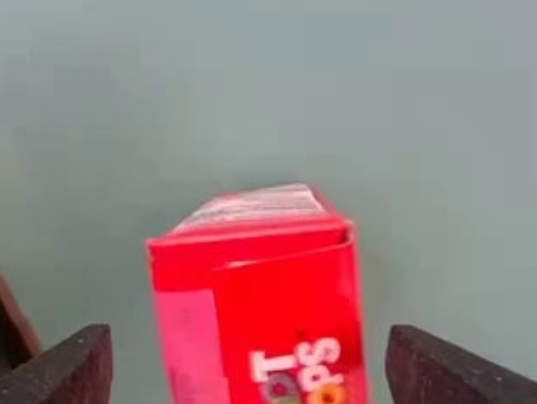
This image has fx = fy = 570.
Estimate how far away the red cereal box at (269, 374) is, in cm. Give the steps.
Real span: about 3.9 cm
Edges: (171, 384), (363, 366)
Apparent span = sqrt((363 - 171)^2 + (384 - 366)^2) = 193 px
Distance from the camera = focal length * real span / apparent span = 570 * 3.9 / 193 = 11.5 cm
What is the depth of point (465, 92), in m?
0.22
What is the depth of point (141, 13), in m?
0.22
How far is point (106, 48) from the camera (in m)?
0.22
